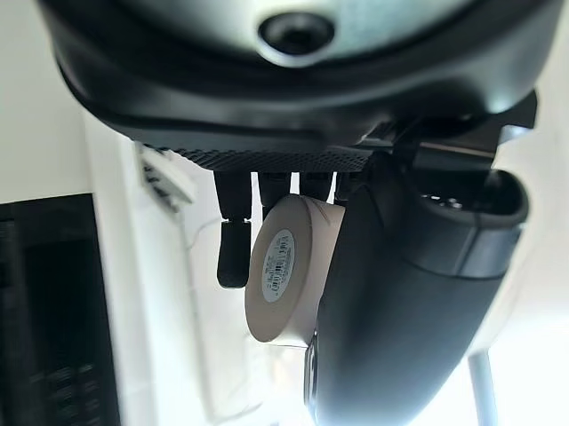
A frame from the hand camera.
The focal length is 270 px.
distance the spot at pixel (355, 286) to the spot at pixel (113, 242) (centimetres): 40.9
camera-to-spot at pixel (113, 242) distance (centimetres): 37.3
straight-line distance the spot at pixel (282, 226) to the spot at pixel (381, 337) (centimetres): 7.6
